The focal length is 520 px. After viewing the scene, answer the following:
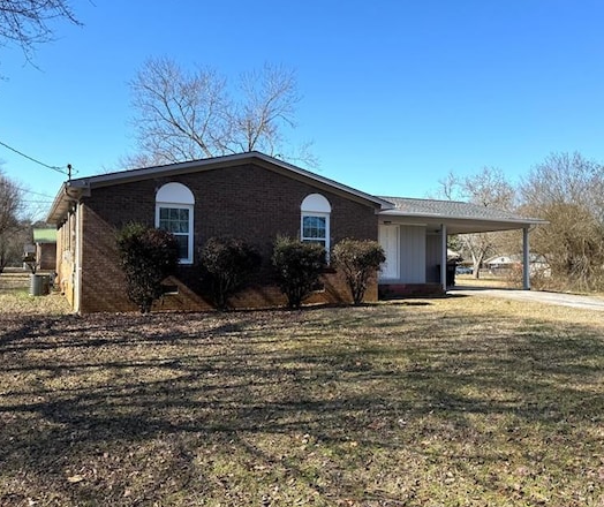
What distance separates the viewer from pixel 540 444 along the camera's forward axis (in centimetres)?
399

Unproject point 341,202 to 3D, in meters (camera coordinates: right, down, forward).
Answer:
(1.06, -1.37, 14.00)

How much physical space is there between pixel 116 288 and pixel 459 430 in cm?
893

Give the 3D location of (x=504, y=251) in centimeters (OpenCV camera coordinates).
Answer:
(1128, -10, 2922)

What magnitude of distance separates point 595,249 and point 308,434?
22.5 m

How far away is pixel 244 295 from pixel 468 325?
5.33 metres

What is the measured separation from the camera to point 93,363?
6.58 metres

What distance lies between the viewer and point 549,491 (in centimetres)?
325

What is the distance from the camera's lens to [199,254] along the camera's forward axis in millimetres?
11997

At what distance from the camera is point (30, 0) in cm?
637

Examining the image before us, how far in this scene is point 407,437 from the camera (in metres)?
4.12

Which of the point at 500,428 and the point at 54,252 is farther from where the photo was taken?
the point at 54,252

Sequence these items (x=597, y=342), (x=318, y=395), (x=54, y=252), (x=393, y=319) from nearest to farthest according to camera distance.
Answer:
(x=318, y=395) < (x=597, y=342) < (x=393, y=319) < (x=54, y=252)

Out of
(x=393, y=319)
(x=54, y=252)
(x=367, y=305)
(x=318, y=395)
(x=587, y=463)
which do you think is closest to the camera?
(x=587, y=463)

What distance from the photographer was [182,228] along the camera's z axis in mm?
12096

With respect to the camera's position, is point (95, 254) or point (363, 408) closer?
point (363, 408)

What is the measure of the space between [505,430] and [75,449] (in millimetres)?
3361

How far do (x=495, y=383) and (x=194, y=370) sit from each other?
3433 millimetres

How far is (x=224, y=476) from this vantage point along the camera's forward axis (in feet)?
11.3

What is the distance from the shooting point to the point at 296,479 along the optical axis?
3.40 metres

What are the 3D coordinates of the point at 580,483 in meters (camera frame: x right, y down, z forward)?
(1.78, 1.47, 3.36)

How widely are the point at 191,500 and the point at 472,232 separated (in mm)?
19920

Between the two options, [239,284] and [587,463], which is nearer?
[587,463]
